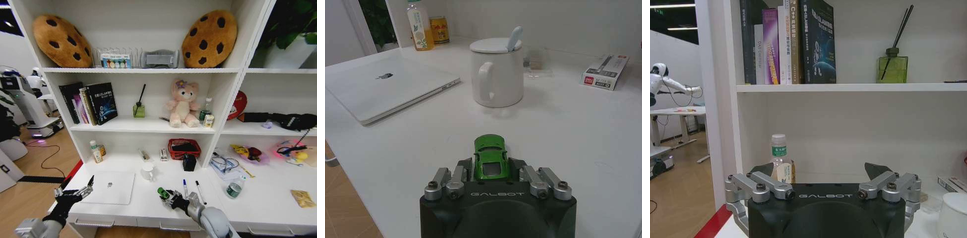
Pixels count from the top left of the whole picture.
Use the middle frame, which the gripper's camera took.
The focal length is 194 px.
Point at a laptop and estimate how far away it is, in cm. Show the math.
Pixel: (389, 86)
Endpoints: (340, 102), (444, 71)
Span in pixels = sqrt((444 - 340)**2 + (102 - 71)**2) = 109 px
True span ~ 22.1 cm
Depth = focal length * true span / span in pixels = 194 * 22.1 / 109 = 39.3 cm
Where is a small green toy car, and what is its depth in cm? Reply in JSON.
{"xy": [489, 155], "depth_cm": 20.8}
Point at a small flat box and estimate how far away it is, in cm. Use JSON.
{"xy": [606, 71], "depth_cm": 36.3}
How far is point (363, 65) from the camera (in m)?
0.55
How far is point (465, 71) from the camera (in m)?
0.48
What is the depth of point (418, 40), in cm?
64.6
